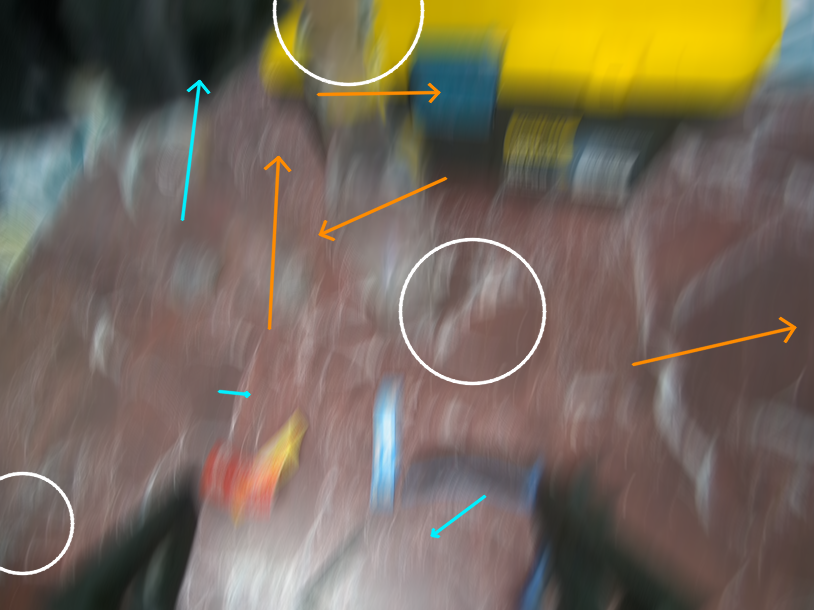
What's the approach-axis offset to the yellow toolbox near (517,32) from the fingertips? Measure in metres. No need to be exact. 0.22 metres
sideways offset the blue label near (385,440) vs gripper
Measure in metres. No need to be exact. Right 0.02 metres
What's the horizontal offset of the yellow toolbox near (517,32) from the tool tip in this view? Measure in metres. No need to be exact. Right 0.10 metres
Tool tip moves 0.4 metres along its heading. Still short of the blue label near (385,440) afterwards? No
